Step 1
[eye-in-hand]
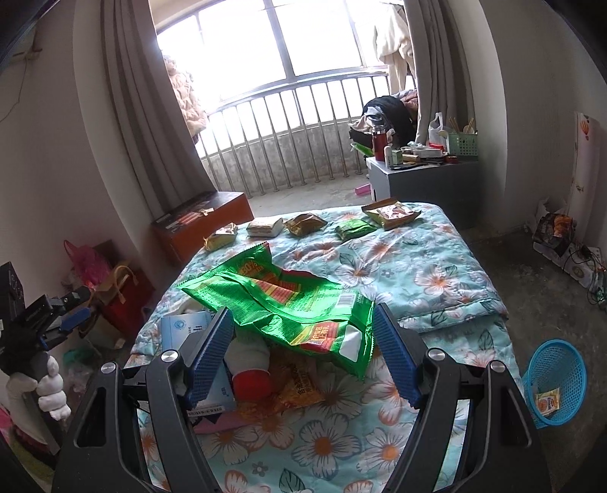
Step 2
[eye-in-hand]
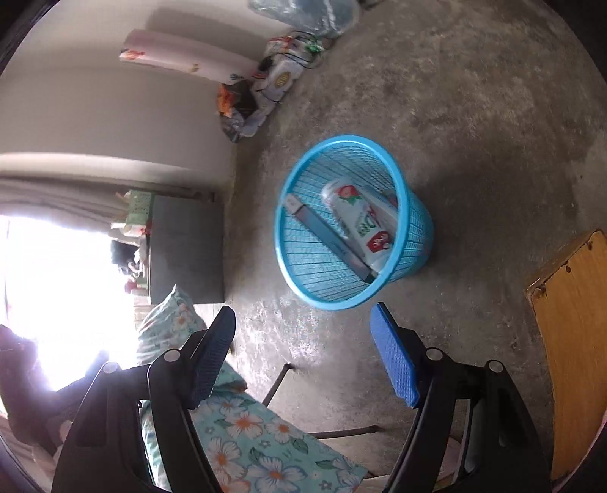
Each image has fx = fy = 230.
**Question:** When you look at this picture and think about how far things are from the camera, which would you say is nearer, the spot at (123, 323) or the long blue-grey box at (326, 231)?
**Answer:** the long blue-grey box at (326, 231)

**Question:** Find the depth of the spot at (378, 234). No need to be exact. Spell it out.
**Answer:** thirty-four centimetres

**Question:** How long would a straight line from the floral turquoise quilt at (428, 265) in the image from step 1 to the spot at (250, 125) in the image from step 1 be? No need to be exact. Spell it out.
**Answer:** two hundred twenty-five centimetres

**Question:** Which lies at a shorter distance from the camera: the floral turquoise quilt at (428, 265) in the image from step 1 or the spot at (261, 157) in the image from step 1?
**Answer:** the floral turquoise quilt at (428, 265) in the image from step 1

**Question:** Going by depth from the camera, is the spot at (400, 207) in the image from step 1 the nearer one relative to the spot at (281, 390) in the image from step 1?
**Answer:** no

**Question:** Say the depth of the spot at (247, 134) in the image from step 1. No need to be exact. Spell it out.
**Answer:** two hundred ten centimetres

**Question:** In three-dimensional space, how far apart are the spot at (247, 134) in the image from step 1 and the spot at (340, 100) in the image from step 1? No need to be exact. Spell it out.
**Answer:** ninety-seven centimetres

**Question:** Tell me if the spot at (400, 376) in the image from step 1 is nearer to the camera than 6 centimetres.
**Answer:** no

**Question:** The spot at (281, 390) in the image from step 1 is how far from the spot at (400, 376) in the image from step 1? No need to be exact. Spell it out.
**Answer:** eighteen centimetres

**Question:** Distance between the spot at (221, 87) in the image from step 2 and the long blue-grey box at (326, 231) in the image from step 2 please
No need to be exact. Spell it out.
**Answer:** ninety-three centimetres

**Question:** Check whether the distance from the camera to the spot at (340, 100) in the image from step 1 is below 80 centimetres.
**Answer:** no

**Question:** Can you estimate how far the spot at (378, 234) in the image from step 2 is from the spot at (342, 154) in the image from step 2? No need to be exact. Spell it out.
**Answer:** thirteen centimetres

